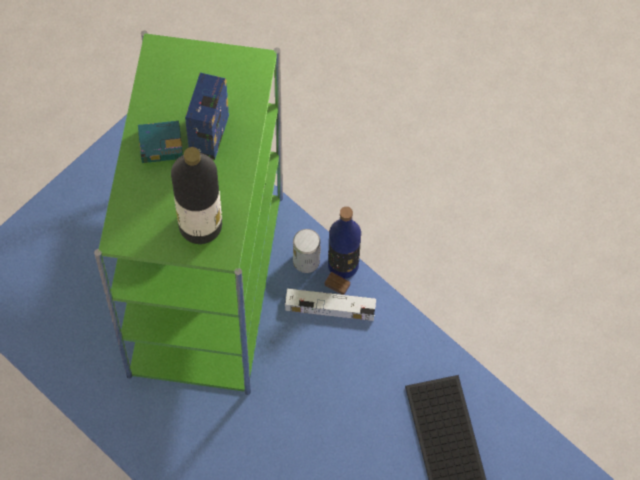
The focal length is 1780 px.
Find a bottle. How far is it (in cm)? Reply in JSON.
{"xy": [344, 245], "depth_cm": 414.6}
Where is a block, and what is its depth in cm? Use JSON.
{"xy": [337, 283], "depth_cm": 429.6}
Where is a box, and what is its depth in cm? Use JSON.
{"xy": [207, 114], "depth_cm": 350.0}
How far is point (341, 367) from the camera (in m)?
4.228
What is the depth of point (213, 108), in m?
3.506
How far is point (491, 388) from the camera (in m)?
4.211
